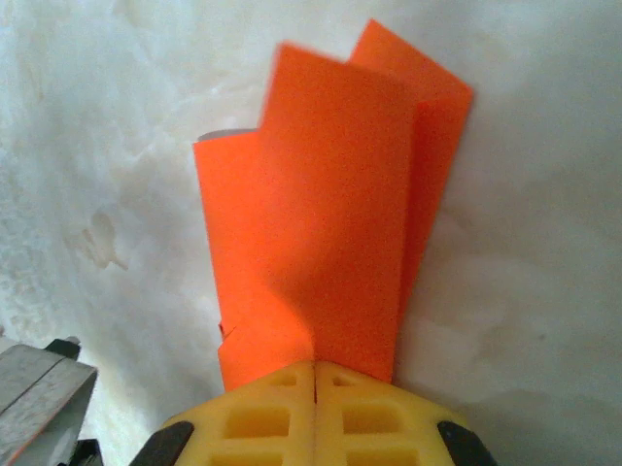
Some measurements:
### How far away does point (483, 107) sit from the point where this was shot?
A: 0.031 meters
B: 0.105 meters
C: 0.192 meters
D: 0.057 meters
D

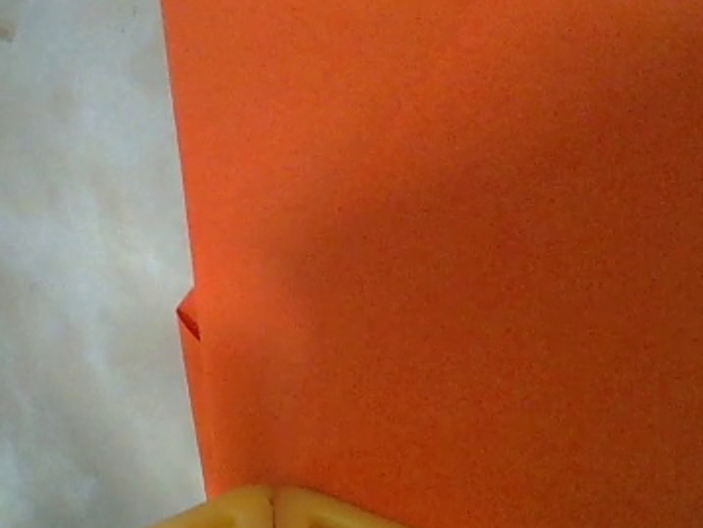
### How far away does point (696, 254) sit from the point where this was shot?
A: 0.155 meters
B: 0.257 meters
C: 0.057 meters
D: 0.094 meters
C

